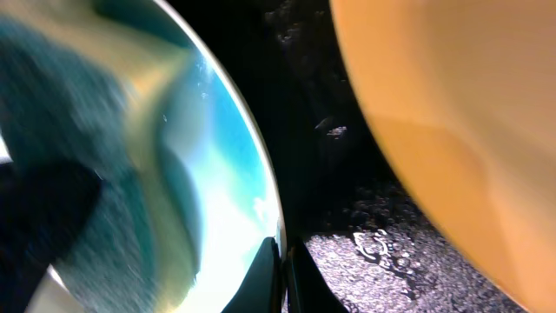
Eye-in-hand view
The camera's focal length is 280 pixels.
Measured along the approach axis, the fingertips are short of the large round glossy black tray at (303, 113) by 1.5 centimeters.
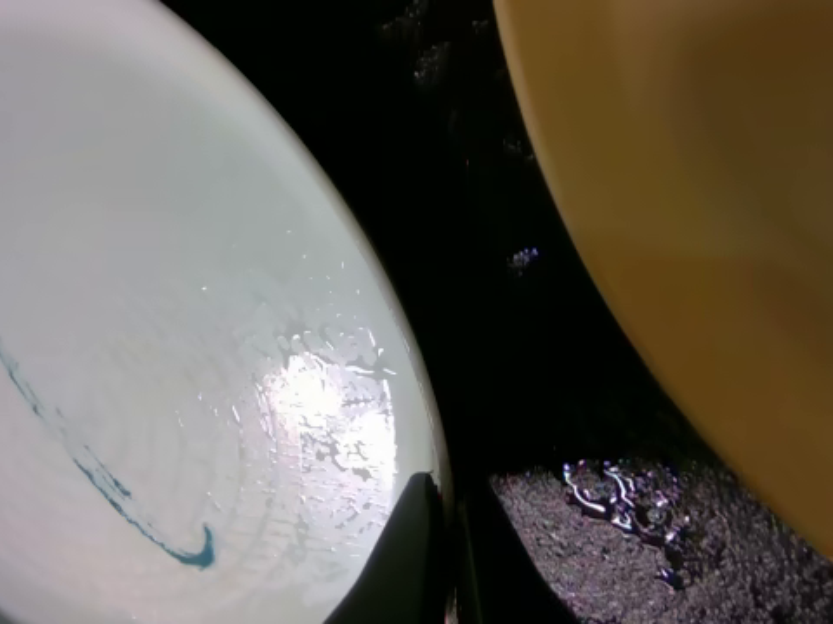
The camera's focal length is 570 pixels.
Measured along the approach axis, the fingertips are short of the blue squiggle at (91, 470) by 2.5 centimeters.
